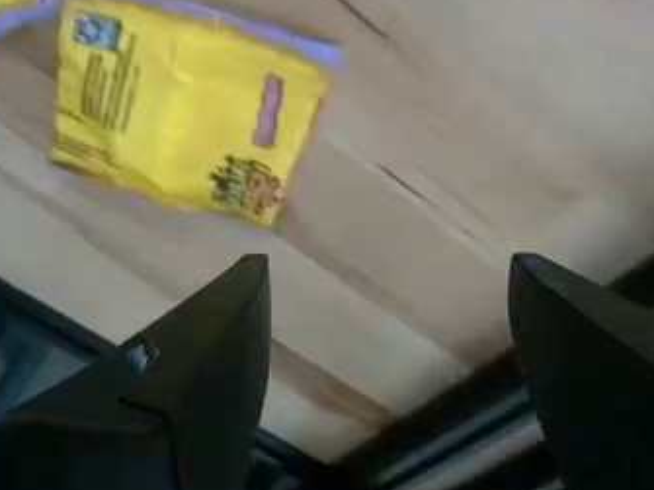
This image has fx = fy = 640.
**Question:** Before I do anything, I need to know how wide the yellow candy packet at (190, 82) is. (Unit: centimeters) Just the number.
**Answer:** 7.6

